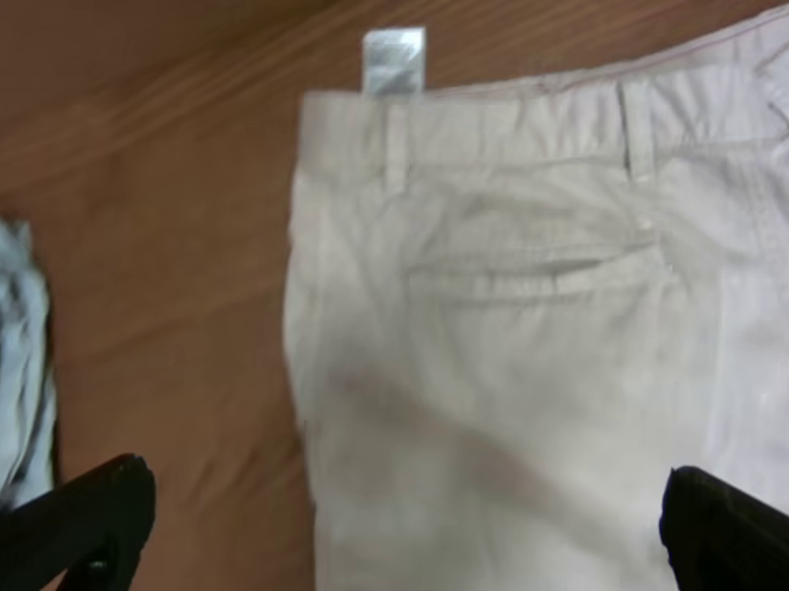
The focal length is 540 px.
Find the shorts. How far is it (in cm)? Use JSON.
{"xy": [543, 361], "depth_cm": 31.2}
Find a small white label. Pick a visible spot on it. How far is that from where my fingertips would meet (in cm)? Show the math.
Where the fingertips would meet: pixel (406, 485), depth ~ 9.5 cm
Small white label: pixel (395, 61), depth ~ 33.3 cm
Forward = object depth - fingertip depth = 33.3 - 9.5 = 23.8 cm
Right of the fingertips ~ -1.0 cm
Down from the fingertips ~ -18.1 cm
Total distance = sqrt(forward**2 + right**2 + down**2) = sqrt(23.8**2 + (-1.0)**2 + (-18.1)**2) = 29.9 cm
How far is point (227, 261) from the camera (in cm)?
33.9
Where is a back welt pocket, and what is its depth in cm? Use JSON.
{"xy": [531, 270], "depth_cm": 31.6}
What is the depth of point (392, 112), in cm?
33.2
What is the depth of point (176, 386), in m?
0.338
